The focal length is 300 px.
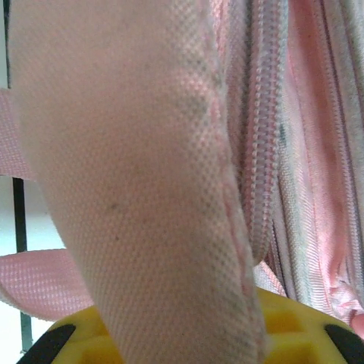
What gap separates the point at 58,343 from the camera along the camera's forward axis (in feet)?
0.191

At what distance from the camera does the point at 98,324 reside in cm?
6.5

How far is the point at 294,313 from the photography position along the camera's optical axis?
0.068 meters

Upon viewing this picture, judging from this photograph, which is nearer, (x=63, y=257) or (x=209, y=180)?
(x=209, y=180)

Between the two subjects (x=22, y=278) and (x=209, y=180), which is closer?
(x=209, y=180)

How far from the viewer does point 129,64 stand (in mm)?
61

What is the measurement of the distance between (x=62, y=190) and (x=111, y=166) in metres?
0.013

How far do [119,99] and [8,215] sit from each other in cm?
9.0

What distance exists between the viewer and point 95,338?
6.0cm

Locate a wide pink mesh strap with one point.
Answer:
(138, 190)

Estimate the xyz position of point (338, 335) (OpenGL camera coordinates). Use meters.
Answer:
(0.032, -0.031, -0.059)

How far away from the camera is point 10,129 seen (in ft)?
0.361

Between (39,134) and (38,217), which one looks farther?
(38,217)

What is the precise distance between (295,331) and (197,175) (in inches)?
1.53

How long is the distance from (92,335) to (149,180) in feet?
0.111

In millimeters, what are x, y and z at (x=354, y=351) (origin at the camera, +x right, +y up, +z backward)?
(32, -32, -54)

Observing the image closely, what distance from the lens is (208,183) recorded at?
0.058m

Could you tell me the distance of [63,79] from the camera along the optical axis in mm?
65
